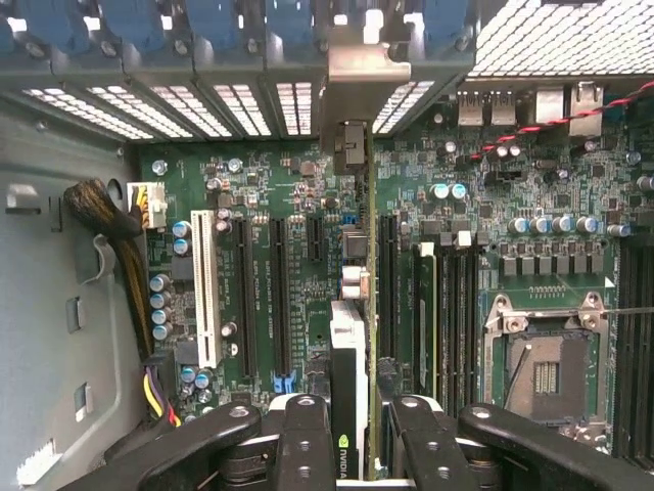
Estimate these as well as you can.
I want to know how far the spot at pixel <524, 318> is from the camera. In centimetres, please.
23.4 cm
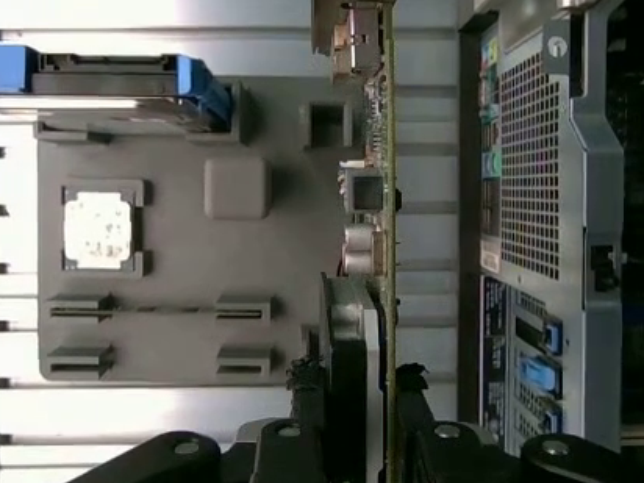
I want to know how far the spot at pixel <271, 288> is from the camera. In centimetres, please.
42.1 cm
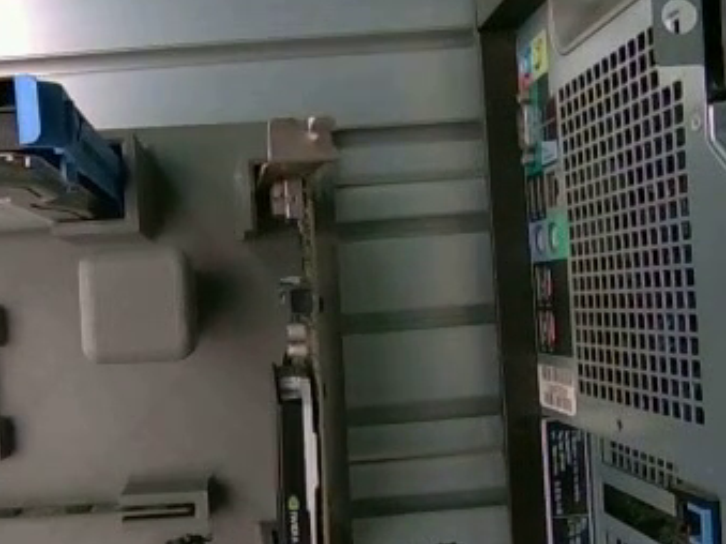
I want to know how far the spot at pixel <380, 485> is from the camera. In centimetres, please.
36.1 cm
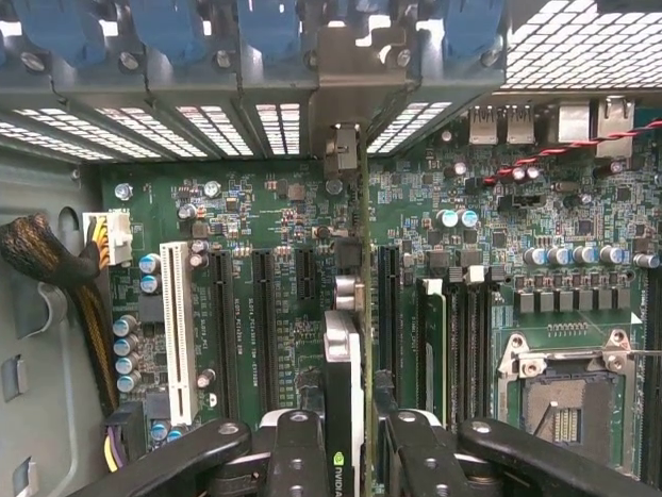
I want to know how far the spot at pixel <309, 206> is from the camera. In centimetres, please.
20.6 cm
